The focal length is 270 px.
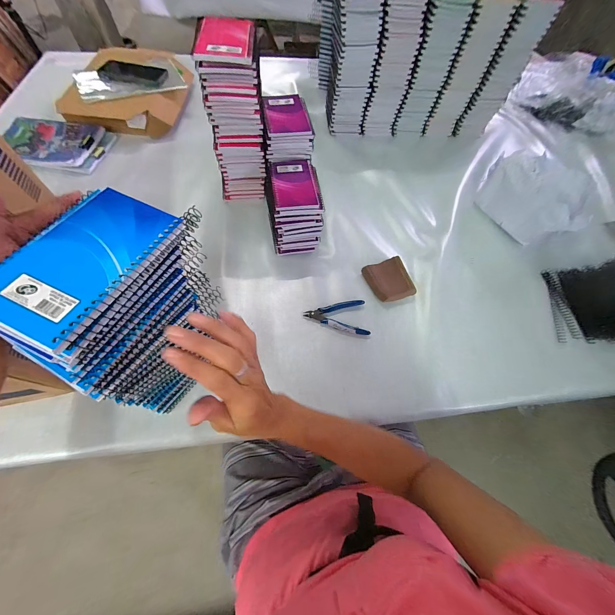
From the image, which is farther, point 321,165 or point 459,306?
point 321,165

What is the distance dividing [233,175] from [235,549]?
72.4 cm

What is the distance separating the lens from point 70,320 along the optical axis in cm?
17.5

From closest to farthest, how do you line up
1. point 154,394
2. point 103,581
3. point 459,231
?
1. point 154,394
2. point 459,231
3. point 103,581

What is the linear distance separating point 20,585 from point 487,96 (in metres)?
1.98

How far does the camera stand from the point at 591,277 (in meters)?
0.65

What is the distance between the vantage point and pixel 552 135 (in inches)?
33.60

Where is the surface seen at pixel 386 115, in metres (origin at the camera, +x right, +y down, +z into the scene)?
(0.228, -0.556, 0.767)

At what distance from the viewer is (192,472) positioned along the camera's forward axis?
112.3 centimetres

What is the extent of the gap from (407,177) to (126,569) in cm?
160.3

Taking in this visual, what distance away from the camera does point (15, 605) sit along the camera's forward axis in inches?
31.31

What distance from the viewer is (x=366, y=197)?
0.69 metres

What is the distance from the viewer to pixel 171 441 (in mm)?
416

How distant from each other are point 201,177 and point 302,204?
356 mm

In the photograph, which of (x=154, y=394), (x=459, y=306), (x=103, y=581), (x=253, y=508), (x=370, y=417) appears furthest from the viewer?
(x=103, y=581)

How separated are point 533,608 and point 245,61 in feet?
2.13

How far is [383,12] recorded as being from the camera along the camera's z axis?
579 mm

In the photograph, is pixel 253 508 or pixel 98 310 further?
pixel 253 508

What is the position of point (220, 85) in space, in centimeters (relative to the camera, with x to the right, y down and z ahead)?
(-14.3, -36.6, 43.7)

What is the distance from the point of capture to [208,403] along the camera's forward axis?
0.695 feet

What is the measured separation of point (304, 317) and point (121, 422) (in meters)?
0.33

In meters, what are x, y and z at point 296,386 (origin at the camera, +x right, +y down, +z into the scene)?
(-0.018, 0.134, 0.451)

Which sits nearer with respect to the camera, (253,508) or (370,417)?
(370,417)
